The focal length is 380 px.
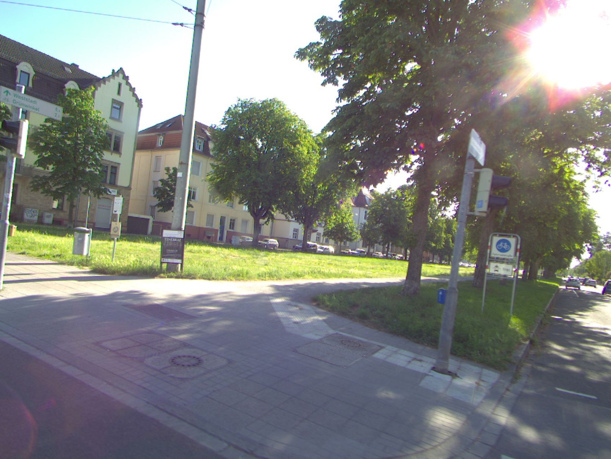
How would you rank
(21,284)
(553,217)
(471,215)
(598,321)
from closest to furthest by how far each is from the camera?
(471,215) → (21,284) → (598,321) → (553,217)

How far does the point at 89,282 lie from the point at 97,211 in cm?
3718

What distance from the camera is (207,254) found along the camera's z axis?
851 inches

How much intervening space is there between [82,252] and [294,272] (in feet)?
30.2

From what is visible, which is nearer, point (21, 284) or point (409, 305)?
point (21, 284)

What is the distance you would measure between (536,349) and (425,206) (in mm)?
4929

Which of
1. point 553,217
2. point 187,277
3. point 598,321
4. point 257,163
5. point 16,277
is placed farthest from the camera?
point 257,163

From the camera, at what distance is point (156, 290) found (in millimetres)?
8017

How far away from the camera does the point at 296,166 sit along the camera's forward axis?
38.9 meters

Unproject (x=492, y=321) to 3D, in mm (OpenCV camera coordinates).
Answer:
(4722, 2235, 9708)

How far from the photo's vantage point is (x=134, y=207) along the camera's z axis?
177ft

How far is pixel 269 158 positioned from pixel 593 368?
34.4m

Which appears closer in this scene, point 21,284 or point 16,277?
point 21,284

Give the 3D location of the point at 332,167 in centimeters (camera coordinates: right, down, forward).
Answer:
(83, -190, 1210)

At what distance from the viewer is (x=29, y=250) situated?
39.4 feet

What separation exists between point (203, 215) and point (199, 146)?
361 inches

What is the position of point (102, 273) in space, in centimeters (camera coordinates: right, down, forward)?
(-506, 105, 917)

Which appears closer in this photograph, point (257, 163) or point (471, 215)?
point (471, 215)

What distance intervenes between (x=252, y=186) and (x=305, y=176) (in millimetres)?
5649

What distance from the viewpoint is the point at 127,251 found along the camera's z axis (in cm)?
1619

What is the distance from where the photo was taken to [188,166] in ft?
33.9

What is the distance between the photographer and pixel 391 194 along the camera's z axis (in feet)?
250

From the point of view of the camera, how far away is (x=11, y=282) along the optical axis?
711cm
